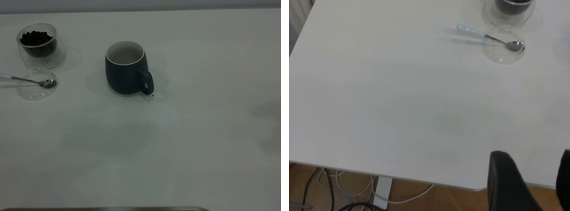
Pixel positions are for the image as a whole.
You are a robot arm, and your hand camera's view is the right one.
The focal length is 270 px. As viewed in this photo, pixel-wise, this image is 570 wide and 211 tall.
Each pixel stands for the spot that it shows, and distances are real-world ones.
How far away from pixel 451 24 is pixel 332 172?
1.092m

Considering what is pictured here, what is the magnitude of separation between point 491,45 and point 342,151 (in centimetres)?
36.5

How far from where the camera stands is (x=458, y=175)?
18.12 inches

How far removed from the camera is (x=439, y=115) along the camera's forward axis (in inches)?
19.91

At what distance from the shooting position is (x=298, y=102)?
510 mm

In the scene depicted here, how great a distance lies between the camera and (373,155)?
1.546 feet

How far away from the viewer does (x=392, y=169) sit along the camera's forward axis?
0.462 m

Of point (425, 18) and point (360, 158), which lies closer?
point (360, 158)

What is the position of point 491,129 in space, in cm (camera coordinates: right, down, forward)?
(11.0, 3.8, 49.6)

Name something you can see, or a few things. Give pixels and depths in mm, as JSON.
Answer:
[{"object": "spoon", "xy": [488, 36], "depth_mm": 579}]

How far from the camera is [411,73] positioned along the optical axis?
54.2 centimetres

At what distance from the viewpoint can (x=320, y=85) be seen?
52.6cm

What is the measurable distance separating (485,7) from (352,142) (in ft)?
1.359

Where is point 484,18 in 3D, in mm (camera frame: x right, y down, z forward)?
(116, -201, 604)

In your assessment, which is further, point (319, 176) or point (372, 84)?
point (319, 176)

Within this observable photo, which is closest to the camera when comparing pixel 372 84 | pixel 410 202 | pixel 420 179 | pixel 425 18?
pixel 420 179

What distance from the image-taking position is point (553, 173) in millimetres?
465

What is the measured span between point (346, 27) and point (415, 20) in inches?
5.89
